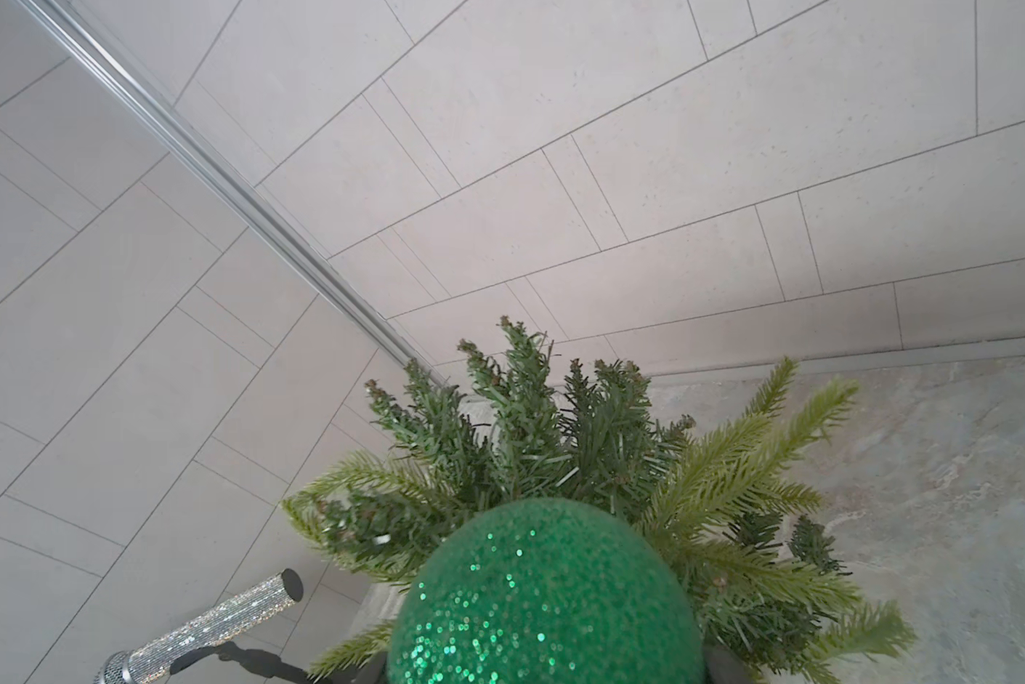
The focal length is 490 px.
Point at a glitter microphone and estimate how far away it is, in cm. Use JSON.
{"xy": [131, 670], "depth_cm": 53.6}
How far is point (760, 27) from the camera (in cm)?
35.8
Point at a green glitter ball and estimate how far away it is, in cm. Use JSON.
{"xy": [543, 670], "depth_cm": 6.9}
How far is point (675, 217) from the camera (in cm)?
50.2
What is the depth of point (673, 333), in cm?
63.0
